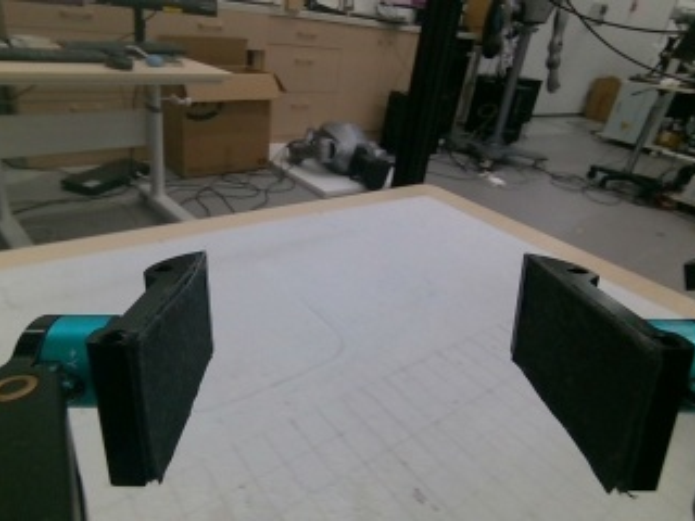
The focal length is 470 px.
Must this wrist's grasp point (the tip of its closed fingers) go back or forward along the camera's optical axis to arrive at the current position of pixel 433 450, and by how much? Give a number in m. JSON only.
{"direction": "forward", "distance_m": 0.174}

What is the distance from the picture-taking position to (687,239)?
2.66 m

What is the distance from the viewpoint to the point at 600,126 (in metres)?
5.01

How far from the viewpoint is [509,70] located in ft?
11.74

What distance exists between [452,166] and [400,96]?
60.4 centimetres

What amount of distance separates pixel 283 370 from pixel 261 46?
8.950 ft

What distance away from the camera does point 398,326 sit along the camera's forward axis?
39.6 cm

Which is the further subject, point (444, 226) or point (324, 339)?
point (444, 226)

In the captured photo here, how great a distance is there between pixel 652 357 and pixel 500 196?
117.26 inches

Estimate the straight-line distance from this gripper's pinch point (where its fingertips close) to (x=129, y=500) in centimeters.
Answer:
19.5

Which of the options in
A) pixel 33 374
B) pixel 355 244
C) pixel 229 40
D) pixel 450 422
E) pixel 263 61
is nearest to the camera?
pixel 33 374

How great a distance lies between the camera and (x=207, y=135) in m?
2.38

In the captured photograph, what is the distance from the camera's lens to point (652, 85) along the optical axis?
3480 millimetres

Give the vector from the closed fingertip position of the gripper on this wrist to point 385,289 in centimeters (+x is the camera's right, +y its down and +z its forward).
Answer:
(3.3, 2.0, 33.4)

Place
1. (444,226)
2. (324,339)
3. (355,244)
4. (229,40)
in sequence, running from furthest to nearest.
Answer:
(229,40) → (444,226) → (355,244) → (324,339)

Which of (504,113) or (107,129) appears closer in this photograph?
(107,129)

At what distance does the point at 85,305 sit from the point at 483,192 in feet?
9.20

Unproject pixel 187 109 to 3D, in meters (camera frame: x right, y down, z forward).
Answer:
(-0.779, -0.736, 2.247)

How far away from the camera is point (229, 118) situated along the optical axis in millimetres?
2410

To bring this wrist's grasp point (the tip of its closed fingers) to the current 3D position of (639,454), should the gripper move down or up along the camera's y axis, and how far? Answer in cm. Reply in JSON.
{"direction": "down", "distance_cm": 2.1}

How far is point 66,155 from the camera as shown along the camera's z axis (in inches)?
87.33

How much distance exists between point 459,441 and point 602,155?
4669mm

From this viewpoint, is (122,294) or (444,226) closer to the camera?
(122,294)

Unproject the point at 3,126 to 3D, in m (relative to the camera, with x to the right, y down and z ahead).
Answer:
(-1.176, -0.457, 1.526)

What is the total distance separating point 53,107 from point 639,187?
3580 millimetres

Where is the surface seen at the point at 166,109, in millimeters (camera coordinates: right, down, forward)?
(-914, -761, 2314)

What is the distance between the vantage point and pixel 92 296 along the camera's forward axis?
1.217 feet
